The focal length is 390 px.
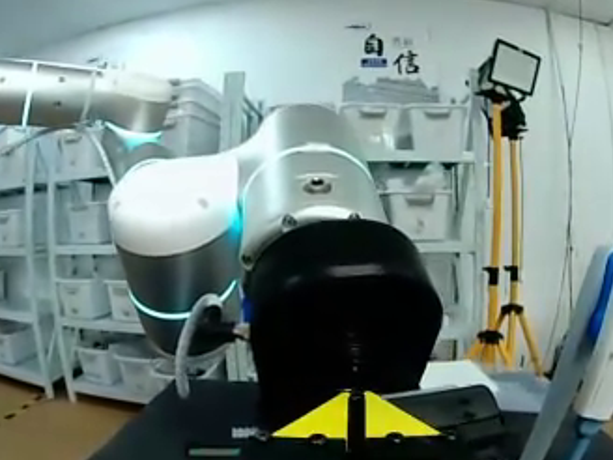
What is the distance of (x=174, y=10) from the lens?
2.468 m

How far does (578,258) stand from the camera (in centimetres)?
215.7

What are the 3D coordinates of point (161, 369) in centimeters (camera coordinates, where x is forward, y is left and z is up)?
(185.5, 76.7, -69.9)

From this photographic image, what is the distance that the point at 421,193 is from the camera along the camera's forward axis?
1.667m

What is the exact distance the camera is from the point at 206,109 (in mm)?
2027

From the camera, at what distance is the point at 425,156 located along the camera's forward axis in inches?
68.03

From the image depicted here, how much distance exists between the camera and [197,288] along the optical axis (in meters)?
0.290

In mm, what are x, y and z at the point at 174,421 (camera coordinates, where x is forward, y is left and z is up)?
(529, 210, -286)

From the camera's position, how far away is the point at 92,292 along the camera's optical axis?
77.01 inches

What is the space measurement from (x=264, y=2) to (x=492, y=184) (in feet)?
6.289

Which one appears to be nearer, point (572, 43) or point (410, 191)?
point (410, 191)

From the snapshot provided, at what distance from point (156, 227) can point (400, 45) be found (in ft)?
7.986

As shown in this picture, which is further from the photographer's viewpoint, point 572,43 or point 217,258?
point 572,43

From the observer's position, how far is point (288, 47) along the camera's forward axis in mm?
2359

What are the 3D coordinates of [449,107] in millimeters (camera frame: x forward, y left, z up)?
(1714, -658, 589)

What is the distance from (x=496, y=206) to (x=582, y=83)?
1548 millimetres

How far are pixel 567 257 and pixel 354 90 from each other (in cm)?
173.9

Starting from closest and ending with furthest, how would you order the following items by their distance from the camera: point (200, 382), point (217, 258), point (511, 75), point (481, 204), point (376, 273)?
point (376, 273)
point (217, 258)
point (200, 382)
point (511, 75)
point (481, 204)

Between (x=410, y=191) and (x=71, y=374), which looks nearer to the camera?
(x=410, y=191)

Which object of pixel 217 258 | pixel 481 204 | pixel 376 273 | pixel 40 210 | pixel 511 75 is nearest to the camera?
pixel 376 273

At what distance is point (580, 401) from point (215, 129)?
7.139 ft

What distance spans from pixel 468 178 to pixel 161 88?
5.911 ft

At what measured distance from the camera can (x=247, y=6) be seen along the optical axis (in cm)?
239.8
